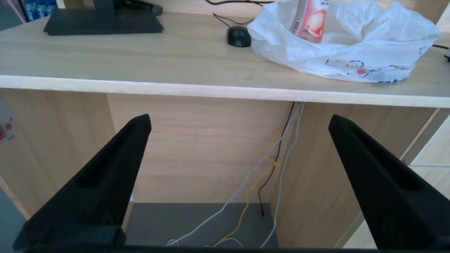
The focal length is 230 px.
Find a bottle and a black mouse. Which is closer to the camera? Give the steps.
Bottle: at (308, 24), depth ≈ 42.5 cm
Black mouse: at (238, 35), depth ≈ 48.0 cm
Compare the depths: 42.5 < 48.0
Answer: bottle
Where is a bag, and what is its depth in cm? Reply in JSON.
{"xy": [375, 56], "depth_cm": 35.9}
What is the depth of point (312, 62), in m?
0.359
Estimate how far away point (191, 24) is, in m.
0.597
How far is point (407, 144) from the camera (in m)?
0.444
